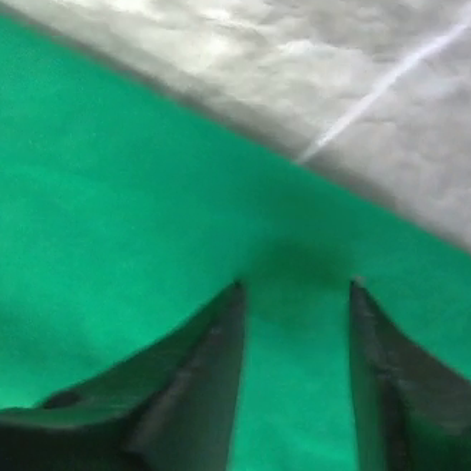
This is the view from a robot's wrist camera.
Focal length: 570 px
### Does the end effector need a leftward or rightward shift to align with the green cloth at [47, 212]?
left

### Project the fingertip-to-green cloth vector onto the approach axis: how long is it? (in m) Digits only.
0.006

